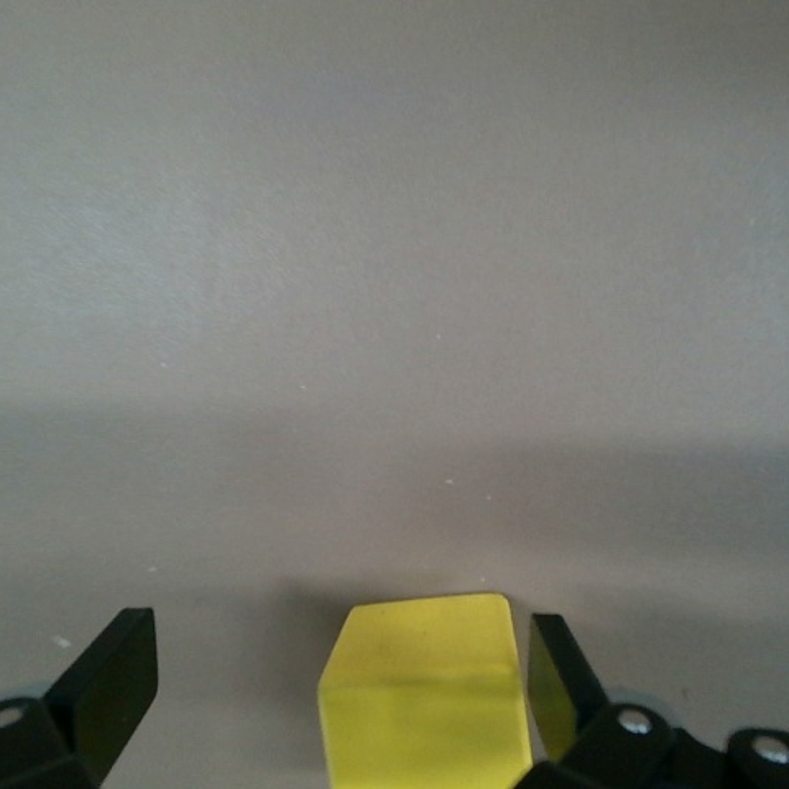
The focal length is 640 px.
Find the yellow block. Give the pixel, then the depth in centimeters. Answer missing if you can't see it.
x=429, y=682, 15 centimetres
